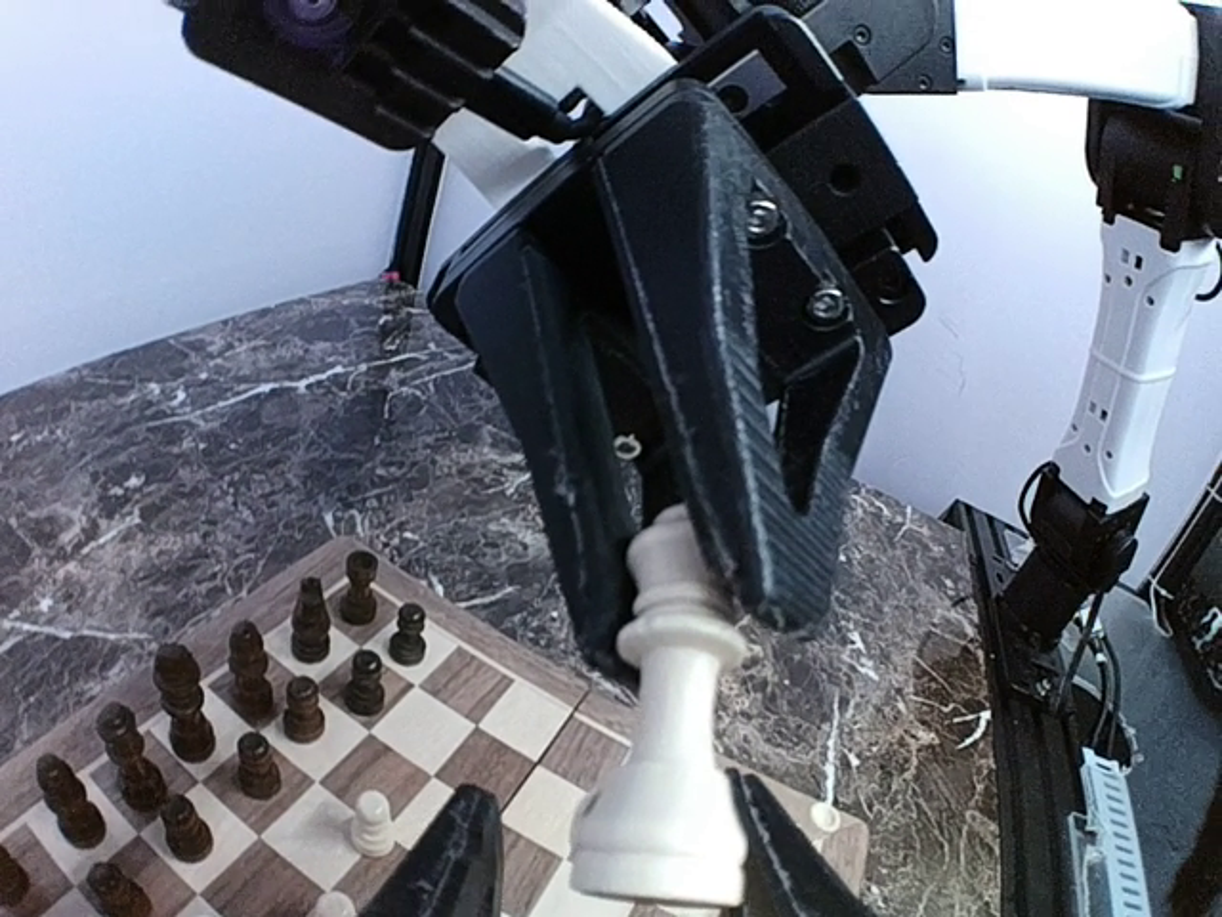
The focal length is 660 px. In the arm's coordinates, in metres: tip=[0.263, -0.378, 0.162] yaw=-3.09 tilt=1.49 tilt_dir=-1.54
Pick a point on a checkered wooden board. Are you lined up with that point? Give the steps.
Checkered wooden board: at (485, 715)
Spot straight below the gripper: (610, 809)
Offset right in the picture ≈ -0.015 m
Offset up in the picture ≈ 0.113 m
Picture right, in the arm's axes = (cos(yaw), sin(yaw)) = (cos(-3.09), sin(-3.09)) = (-0.999, -0.052)
Picture up, in the arm's axes = (-sin(yaw), cos(yaw)) = (0.052, -0.999)
Move = offset right · picture right + offset up · picture up = -0.015 · (-0.999, -0.052) + 0.113 · (0.052, -0.999) = (0.021, -0.112) m
Target = tip + move = (0.263, -0.378) + (0.021, -0.112) = (0.284, -0.490) m
Length of the move = √(0.021² + (-0.112)²) = 0.114 m
Lined up (within 0.02 m)? 0.114 ≥ 0.02, so no
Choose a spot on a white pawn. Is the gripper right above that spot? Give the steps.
White pawn: at (371, 831)
Spot straight below the gripper: (610, 809)
Offset right in the picture ≈ -0.046 m
Offset up in the picture ≈ 0.042 m, ignoring height (the point only appears below the landing spot because of the viewpoint)
Picture right, in the arm's axes = (cos(yaw), sin(yaw)) = (cos(-3.09), sin(-3.09)) = (-0.999, -0.052)
Picture up, in the arm's axes = (-sin(yaw), cos(yaw)) = (0.052, -0.999)
Move = offset right · picture right + offset up · picture up = -0.046 · (-0.999, -0.052) + 0.042 · (0.052, -0.999) = (0.048, -0.040) m
Target = tip + move = (0.263, -0.378) + (0.048, -0.040) = (0.311, -0.418) m
Length of the move = √(0.048² + (-0.040)²) = 0.062 m
Lined up (within 0.02 m)? 0.062 ≥ 0.02, so no
